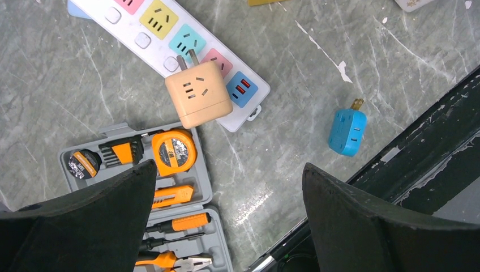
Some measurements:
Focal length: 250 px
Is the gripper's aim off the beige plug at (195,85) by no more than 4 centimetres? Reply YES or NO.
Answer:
NO
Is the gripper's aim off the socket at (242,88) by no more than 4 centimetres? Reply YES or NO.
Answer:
NO
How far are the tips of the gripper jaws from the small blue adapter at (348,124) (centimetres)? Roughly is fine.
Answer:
20 centimetres
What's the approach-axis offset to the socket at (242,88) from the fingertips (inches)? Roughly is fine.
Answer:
6 inches
